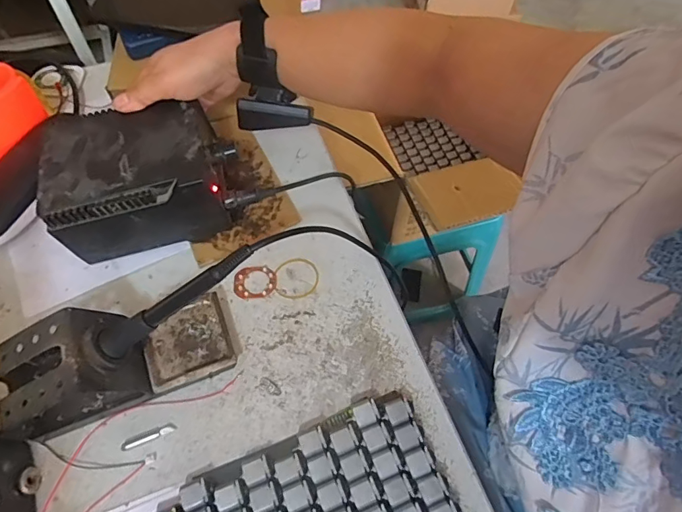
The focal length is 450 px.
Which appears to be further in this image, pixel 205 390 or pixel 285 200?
pixel 285 200

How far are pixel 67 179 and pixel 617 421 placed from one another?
42.4 cm

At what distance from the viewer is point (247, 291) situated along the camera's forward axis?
1.389 feet

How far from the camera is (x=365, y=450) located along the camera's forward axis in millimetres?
347

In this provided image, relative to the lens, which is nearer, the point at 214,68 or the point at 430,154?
the point at 214,68

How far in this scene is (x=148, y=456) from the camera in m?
0.35

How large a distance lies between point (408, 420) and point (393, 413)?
1.3 cm

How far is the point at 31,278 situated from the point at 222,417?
228 mm

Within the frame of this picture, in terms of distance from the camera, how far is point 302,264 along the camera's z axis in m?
0.44

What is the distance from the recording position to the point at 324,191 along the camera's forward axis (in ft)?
1.56

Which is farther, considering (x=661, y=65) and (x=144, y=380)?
(x=144, y=380)

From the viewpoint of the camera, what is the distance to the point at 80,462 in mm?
353

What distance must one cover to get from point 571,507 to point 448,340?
288mm

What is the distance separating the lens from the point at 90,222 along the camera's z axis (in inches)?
14.79

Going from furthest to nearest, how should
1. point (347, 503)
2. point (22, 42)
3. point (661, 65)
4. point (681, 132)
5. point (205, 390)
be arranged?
point (22, 42)
point (205, 390)
point (347, 503)
point (661, 65)
point (681, 132)

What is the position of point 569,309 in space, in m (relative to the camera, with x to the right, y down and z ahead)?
(0.112, 0.026, 0.221)

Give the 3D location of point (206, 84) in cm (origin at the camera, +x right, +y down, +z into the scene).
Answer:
(-11.7, -15.0, 39.5)

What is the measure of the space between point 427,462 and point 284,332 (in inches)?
6.25

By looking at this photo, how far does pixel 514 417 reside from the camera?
27.0 centimetres

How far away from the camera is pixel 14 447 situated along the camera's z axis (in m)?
0.33

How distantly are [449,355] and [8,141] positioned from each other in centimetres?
51.5

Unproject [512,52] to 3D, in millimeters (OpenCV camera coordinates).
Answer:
(110, -131, 290)

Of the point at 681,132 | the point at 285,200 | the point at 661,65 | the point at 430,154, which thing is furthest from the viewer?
the point at 430,154
